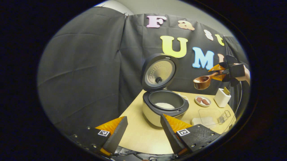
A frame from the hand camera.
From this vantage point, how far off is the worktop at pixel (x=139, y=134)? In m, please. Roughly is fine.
About 0.31 meters.
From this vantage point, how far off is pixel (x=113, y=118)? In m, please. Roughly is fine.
About 0.86 meters.
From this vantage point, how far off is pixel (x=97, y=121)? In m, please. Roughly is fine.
About 0.62 meters.
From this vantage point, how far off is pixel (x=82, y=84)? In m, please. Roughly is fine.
About 0.48 meters.
